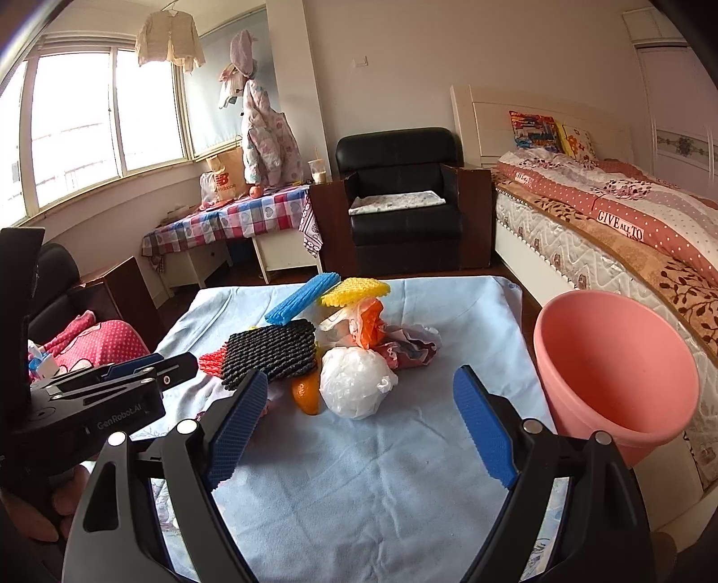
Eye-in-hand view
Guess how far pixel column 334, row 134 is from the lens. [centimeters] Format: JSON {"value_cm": 175.5}
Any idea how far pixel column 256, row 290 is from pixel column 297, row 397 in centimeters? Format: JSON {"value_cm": 26.2}
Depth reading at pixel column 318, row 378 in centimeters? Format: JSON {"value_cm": 24.6}
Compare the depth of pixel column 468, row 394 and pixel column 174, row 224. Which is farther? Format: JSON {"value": "pixel column 174, row 224"}
